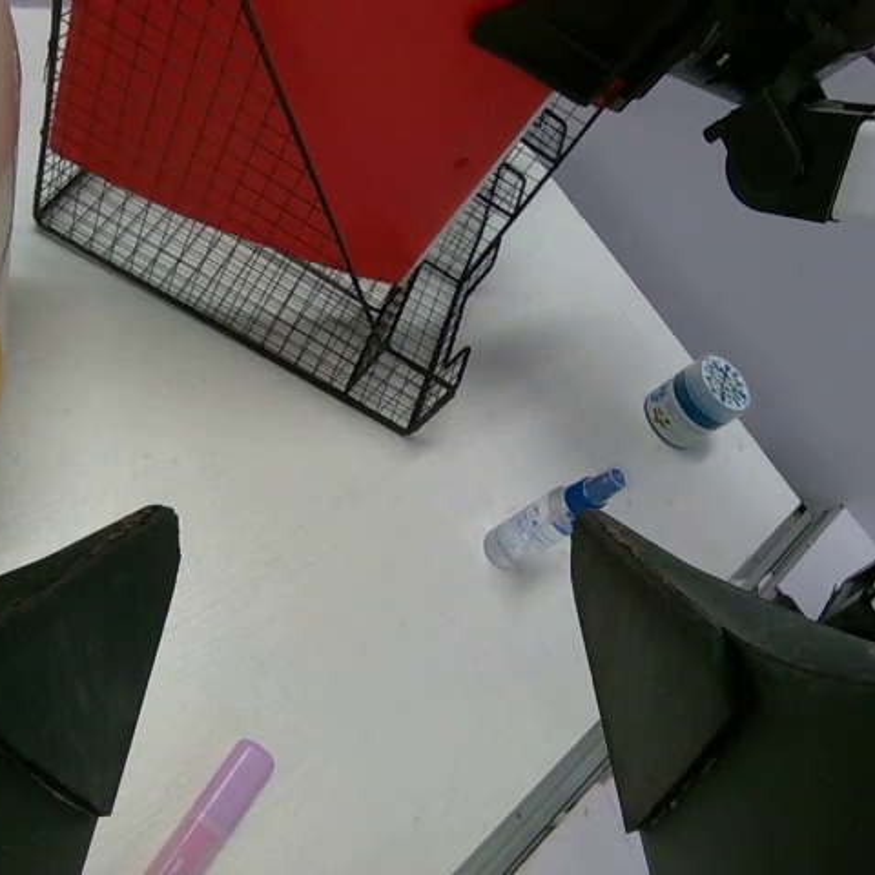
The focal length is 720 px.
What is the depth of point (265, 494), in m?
0.467
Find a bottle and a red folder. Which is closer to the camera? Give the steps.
Bottle: pixel (545, 520), depth ≈ 47.4 cm
Red folder: pixel (168, 110), depth ≈ 39.5 cm
Depths: 39.5 < 47.4
Answer: red folder
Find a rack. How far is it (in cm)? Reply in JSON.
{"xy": [370, 341], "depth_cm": 54.7}
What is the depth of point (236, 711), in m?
0.397
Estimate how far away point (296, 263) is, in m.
0.571
